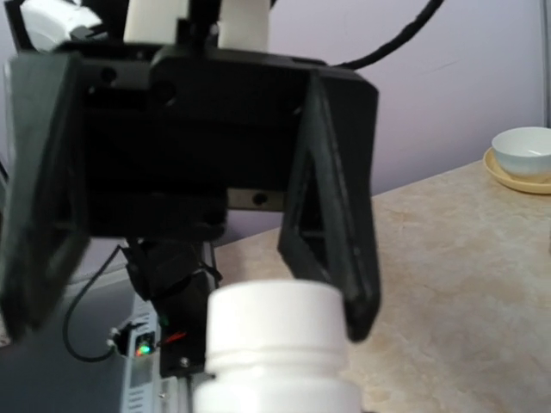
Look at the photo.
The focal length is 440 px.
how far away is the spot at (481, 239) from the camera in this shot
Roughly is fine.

~57 centimetres.

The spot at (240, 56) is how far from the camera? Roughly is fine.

~14 centimetres.

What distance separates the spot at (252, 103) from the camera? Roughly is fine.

~13 centimetres.

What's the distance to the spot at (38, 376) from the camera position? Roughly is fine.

~54 centimetres.

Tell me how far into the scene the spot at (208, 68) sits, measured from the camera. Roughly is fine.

~13 centimetres.

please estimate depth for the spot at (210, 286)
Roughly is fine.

~63 centimetres.

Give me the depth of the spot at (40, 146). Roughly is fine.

~9 centimetres.

